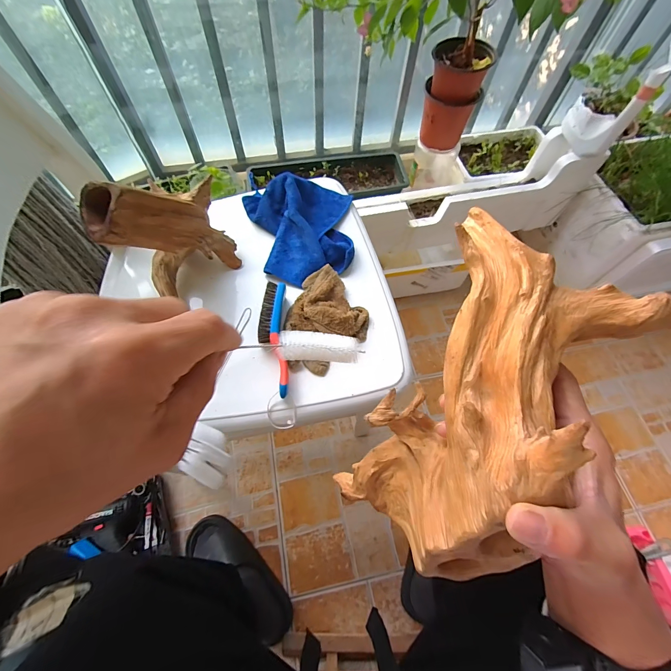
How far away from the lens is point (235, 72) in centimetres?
78.8

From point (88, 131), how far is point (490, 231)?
3.400ft

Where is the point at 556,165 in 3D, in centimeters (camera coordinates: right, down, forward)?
(51.6, -39.6, 74.9)

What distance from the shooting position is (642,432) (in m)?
0.775

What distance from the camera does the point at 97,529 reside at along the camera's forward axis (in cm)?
61.7

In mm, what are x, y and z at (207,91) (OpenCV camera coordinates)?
(-327, -624, 823)

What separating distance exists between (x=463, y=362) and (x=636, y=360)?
0.991 m

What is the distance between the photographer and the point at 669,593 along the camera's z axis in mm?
578

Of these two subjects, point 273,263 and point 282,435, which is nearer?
point 273,263

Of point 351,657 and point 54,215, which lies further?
point 351,657

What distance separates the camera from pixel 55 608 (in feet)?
0.484

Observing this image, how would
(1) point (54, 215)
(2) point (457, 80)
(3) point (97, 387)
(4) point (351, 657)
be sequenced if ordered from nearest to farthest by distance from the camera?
(3) point (97, 387), (1) point (54, 215), (4) point (351, 657), (2) point (457, 80)

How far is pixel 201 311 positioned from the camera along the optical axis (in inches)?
6.14

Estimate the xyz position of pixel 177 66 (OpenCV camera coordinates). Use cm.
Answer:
(-37.6, -63.8, 76.4)

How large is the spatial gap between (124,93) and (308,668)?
1.188m

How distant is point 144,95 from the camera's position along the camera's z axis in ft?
2.729

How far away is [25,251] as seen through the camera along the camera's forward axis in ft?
1.501

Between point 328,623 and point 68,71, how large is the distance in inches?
50.59

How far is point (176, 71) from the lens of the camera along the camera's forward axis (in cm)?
77.2

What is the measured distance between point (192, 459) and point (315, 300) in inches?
9.42

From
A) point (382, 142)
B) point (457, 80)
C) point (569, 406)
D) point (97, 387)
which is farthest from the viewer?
point (382, 142)

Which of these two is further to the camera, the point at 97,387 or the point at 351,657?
the point at 351,657

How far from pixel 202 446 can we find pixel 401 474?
182 millimetres
